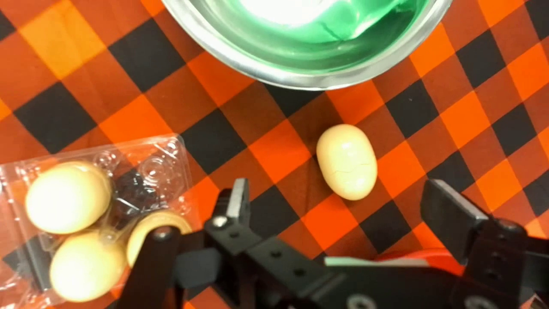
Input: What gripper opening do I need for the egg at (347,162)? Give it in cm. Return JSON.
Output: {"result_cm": 4.3}
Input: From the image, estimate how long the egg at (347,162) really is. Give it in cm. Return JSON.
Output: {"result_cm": 6.1}
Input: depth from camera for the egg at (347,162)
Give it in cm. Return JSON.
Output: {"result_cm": 23.6}
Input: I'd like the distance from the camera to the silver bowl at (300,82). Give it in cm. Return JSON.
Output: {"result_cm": 18.9}
